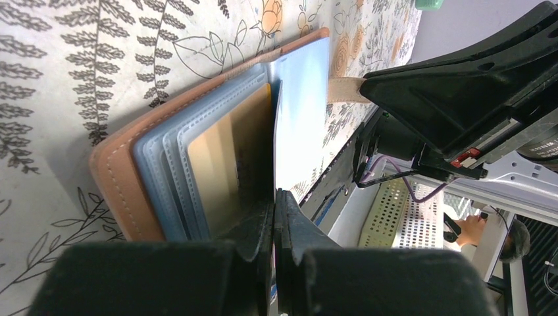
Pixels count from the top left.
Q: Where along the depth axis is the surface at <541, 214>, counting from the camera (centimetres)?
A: 66 cm
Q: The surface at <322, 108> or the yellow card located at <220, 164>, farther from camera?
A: the surface at <322, 108>
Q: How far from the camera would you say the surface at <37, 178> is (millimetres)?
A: 68 mm
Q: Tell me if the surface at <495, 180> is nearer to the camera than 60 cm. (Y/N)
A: Y
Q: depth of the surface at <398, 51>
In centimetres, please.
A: 47 cm
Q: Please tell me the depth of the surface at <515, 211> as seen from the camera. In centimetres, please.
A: 68 cm
